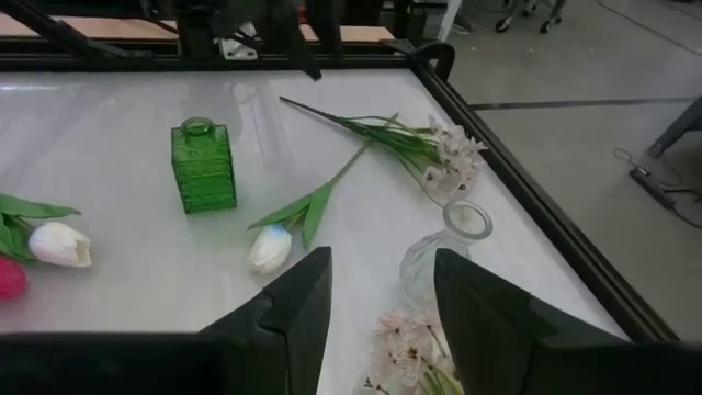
> What gripper opening do I need for the green vase at (201, 153)?
1.9 inches
> real length of the green vase at (201, 153)?
3.6 inches
> In the actual world, the green vase at (201, 153) is how far from the white tulip at (59, 246)?
5.1 inches
